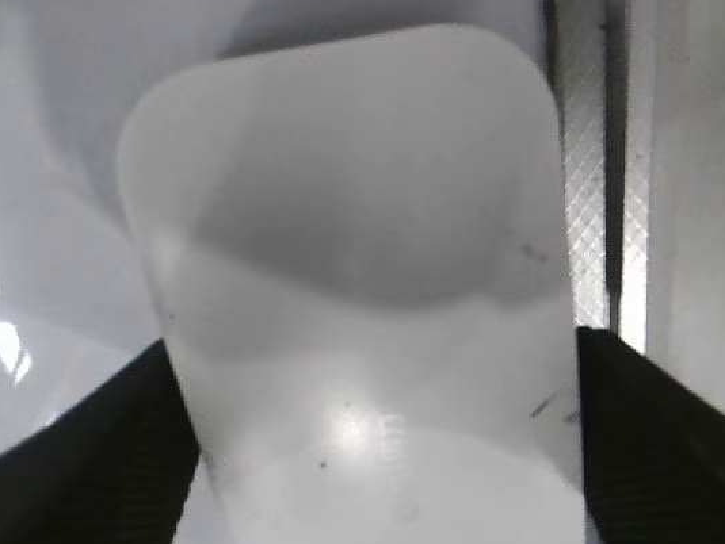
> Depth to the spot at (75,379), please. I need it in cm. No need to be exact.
14 centimeters.
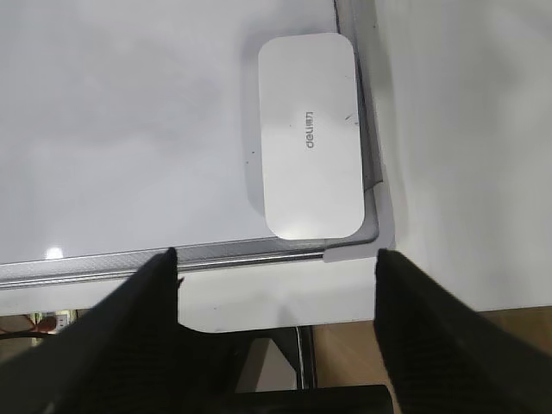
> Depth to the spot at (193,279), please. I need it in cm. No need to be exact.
30 centimeters.
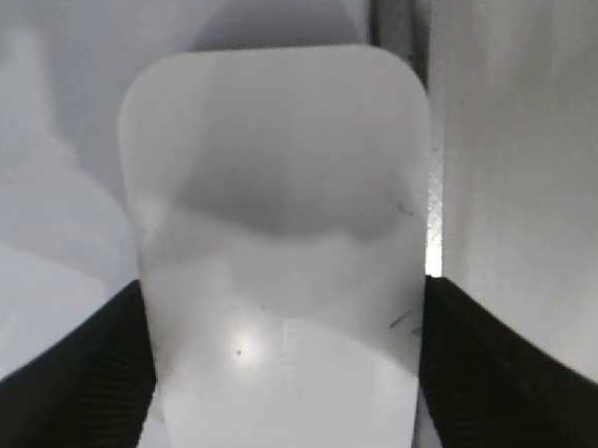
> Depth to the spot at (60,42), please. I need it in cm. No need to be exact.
11 centimeters.
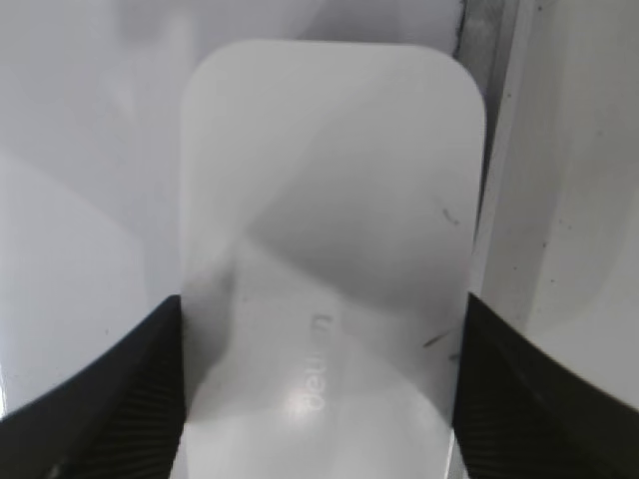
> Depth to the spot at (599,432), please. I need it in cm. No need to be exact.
7 centimeters.
